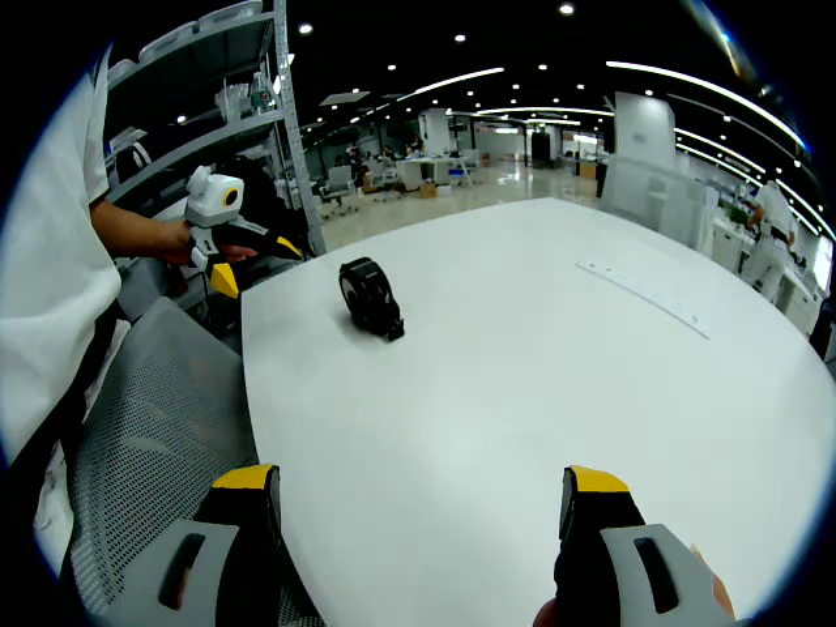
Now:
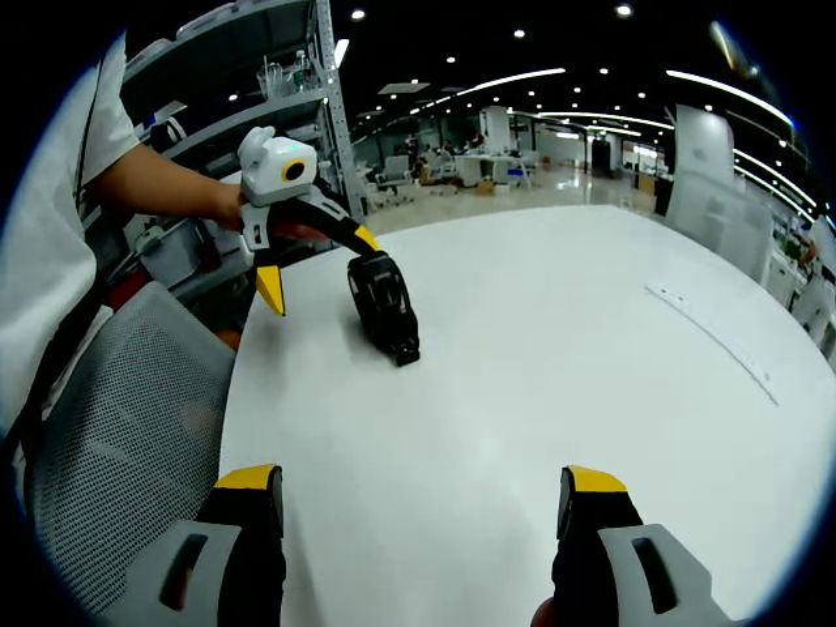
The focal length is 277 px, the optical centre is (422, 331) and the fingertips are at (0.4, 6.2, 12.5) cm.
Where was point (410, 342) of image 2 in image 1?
[396, 323]
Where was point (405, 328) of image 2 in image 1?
[390, 314]
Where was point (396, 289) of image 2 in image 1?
[383, 283]
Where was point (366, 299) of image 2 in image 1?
[359, 294]
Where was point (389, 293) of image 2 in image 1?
[379, 286]
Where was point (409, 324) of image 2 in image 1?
[393, 311]
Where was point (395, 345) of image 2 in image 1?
[384, 328]
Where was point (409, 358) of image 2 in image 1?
[396, 336]
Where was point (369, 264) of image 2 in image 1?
[358, 268]
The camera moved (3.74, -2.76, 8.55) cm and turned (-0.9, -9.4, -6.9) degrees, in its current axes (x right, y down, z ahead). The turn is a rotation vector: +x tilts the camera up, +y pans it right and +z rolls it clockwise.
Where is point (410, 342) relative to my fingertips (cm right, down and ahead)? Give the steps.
In image 1: (396, 323)
Lens distortion: small
Without the rotation = (396, 323) rotated by (0.9, 9.4, 6.9) degrees = (443, 318)
Shift in x = 443 - 410 = 33 px
Pixels from centre = 443 - 422 = 21 px
Depth = (focal length · move right - pixels from centre · move ahead) / shift = (277 · 3.74 - 21 · 8.55) / 33 = (1035.98 - 179.55) / 33 = 856.43 / 33 = 26.0 cm
Right of the camera = (x - centre x) · depth / focal length = (410 - 422) · 26.0 / 277 = -1.1 cm
Down from the camera = (y - centre y) · depth / focal length = (342 - 331) · 26.0 / 277 = 1.0 cm
Offset = (right, down, depth) - fingertips = (-1.1, 1.0, 26.0) - (0.4, 6.2, 12.5) = (-1.5, -5.2, 13.5) cm
Between the fingers? no
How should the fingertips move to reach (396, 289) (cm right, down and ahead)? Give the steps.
In image 1: (383, 283)
Lens distortion: small
Without the rotation = (383, 283) rotated by (0.9, 9.4, 6.9) degrees = (435, 277)
Shift in x = 435 - 396 = 39 px
Pixels from centre = 435 - 422 = 13 px
Depth = (focal length · move right - pixels from centre · move ahead) / shift = (277 · 3.74 - 13 · 8.55) / 39 = (1035.98 - 111.15) / 39 = 924.83 / 39 = 23.7 cm
Right of the camera = (x - centre x) · depth / focal length = (396 - 422) · 23.7 / 277 = -2.2 cm
Down from the camera = (y - centre y) · depth / focal length = (289 - 331) · 23.7 / 277 = -3.6 cm
Offset = (right, down, depth) - fingertips = (-2.2, -3.6, 23.7) - (0.4, 6.2, 12.5) = (-2.6, -9.8, 11.2) cm
Between the fingers? no
